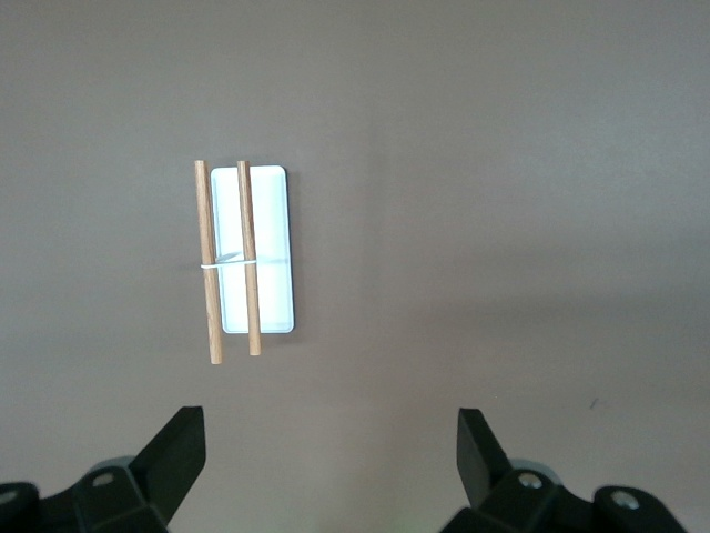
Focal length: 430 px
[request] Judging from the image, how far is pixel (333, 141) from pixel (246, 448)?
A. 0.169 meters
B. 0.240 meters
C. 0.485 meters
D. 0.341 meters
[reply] C. 0.485 meters
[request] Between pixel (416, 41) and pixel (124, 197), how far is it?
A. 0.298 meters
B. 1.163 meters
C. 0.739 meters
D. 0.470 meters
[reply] D. 0.470 meters
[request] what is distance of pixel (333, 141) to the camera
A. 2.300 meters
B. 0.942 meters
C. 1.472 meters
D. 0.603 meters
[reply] D. 0.603 meters
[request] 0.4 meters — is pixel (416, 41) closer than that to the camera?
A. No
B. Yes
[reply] A. No
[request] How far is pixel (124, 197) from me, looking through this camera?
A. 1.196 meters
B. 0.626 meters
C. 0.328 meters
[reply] B. 0.626 meters
